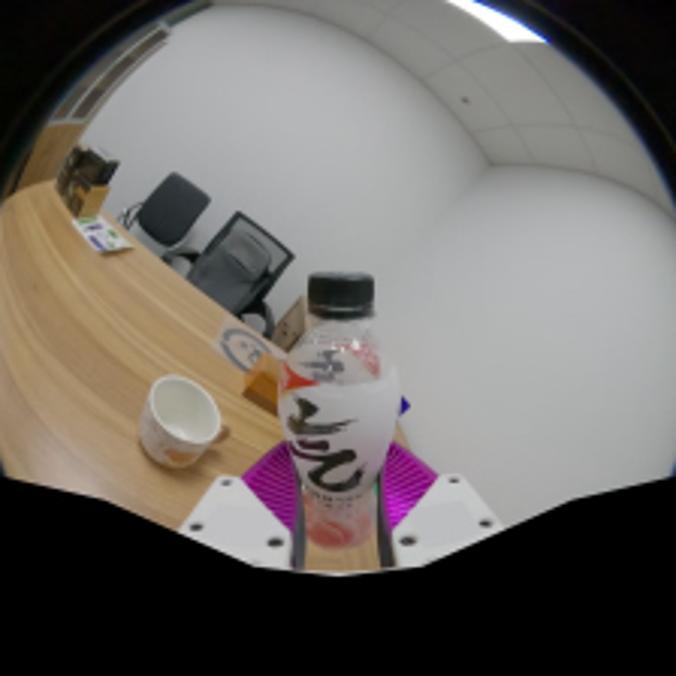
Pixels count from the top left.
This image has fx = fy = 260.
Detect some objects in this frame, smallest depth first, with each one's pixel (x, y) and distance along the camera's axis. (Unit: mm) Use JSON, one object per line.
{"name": "white mug", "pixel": [179, 420], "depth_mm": 290}
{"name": "orange box", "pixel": [264, 381], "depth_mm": 469}
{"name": "black mesh office chair", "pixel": [170, 212], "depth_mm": 1138}
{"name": "black mesh office chair", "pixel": [239, 267], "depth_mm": 1141}
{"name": "cardboard box", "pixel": [294, 324], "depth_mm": 1224}

